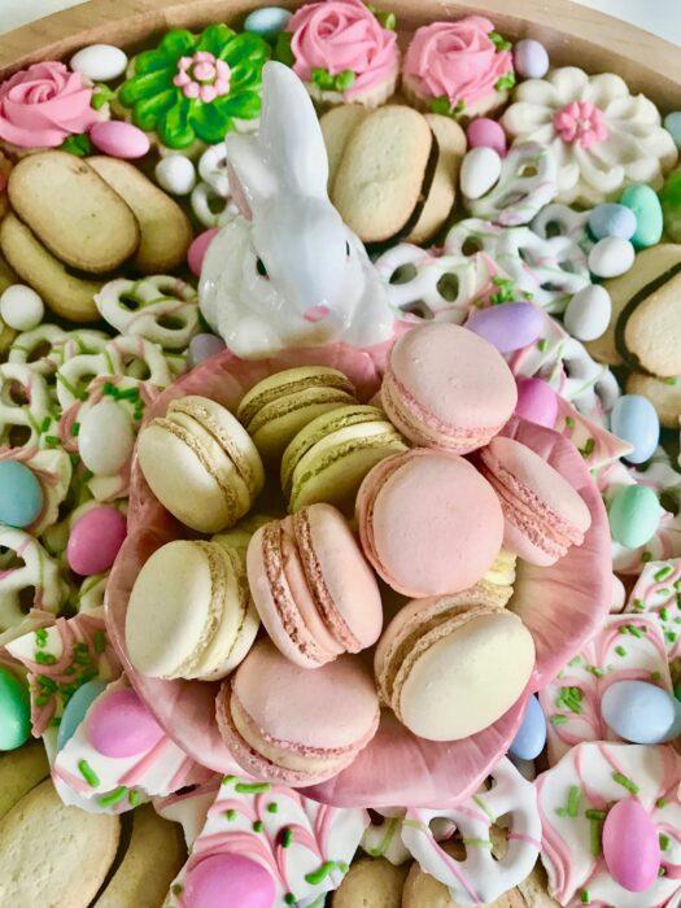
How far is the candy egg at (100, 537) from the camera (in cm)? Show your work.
Edge pixels: (95, 505), (95, 575)
Physical size ≈ 2.2 cm
Size in pixels = 575 − 505 = 70 px
Focal length ≈ 730 px
Depth = focal length × physical size / size in pixels = 730 × 2.2 / 70 = 22.9 cm
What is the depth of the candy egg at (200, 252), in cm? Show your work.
Edge pixels: (214, 227), (194, 275)
Physical size ≈ 2.0 cm
Size in pixels = √((214 − 194)² + (275 − 227)²) = 52 px
Depth = focal length × physical size / size in pixels = 730 × 2.0 / 52 = 28.1 cm
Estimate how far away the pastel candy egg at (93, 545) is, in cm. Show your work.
Edge pixels: (96, 505), (96, 575)
Physical size ≈ 2.2 cm
Size in pixels = 575 − 505 = 70 px
Depth = focal length × physical size / size in pixels = 730 × 2.2 / 70 = 22.9 cm
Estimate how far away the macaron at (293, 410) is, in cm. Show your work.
Edge pixels: (252, 440), (341, 371)
Physical size ≈ 4.0 cm
Size in pixels = √((341 − 252)² + (440 − 371)²) = 113 px
Depth = focal length × physical size / size in pixels = 730 × 4.0 / 113 = 25.8 cm
